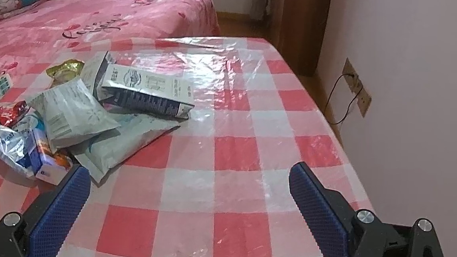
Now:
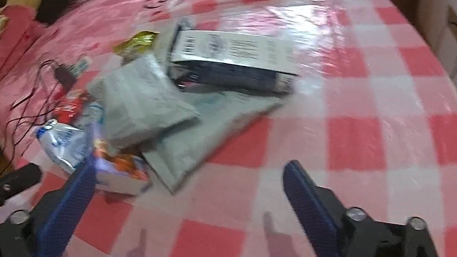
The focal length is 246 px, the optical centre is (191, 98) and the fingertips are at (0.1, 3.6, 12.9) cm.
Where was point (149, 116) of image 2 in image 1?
[83, 125]
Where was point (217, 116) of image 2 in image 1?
[132, 131]
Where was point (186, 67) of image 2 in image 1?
[110, 92]
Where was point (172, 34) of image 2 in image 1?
[100, 64]
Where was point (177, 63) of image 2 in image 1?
[104, 88]
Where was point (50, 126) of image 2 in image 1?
out of view
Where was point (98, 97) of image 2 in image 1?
[36, 108]
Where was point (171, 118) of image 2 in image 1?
[100, 128]
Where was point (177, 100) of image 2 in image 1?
[104, 115]
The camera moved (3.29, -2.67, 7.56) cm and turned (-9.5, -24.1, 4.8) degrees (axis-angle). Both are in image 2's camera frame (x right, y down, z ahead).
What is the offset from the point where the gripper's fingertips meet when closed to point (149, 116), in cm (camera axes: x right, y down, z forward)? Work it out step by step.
Same point in image 1: (83, 125)
Lens distortion: too large to triangulate
Estimated depth ~ 22.1 cm
Right of the camera = (x - centre x) * depth / focal length = (149 - 191) * 22.1 / 246 = -3.8 cm
Down from the camera = (y - centre y) * depth / focal length = (116 - 98) * 22.1 / 246 = 1.6 cm
From the fingertips = (right, down, depth) - fingertips = (-3.8, 1.6, 22.1) - (0.1, 3.6, 12.9) = (-3.9, -2.0, 9.2) cm
Between the fingers? no
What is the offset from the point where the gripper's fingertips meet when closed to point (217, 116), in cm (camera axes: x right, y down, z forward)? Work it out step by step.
Same point in image 1: (132, 131)
Lens distortion: small
Corrected for the turn = (132, 131) rotated by (9.5, 24.1, -4.8) degrees = (238, 90)
Disparity in y = 90 - 116 = -26 px
Pixels from centre = 90 - 98 = -8 px
Depth = (focal length * move down - pixels from centre * move ahead) / disparity = (246 * (-2.67) - (-8) * 7.56) / (-26) = (-656.82 - (-60.48)) / (-26) = -596.34 / (-26) = 22.9 cm
Right of the camera = (x - centre x) * depth / focal length = (217 - 191) * 22.9 / 246 = 2.4 cm
Down from the camera = (y - centre y) * depth / focal length = (116 - 98) * 22.9 / 246 = 1.7 cm
From the fingertips = (right, down, depth) - fingertips = (2.4, 1.7, 22.9) - (0.1, 3.6, 12.9) = (2.3, -1.9, 10.0) cm
Between the fingers? no
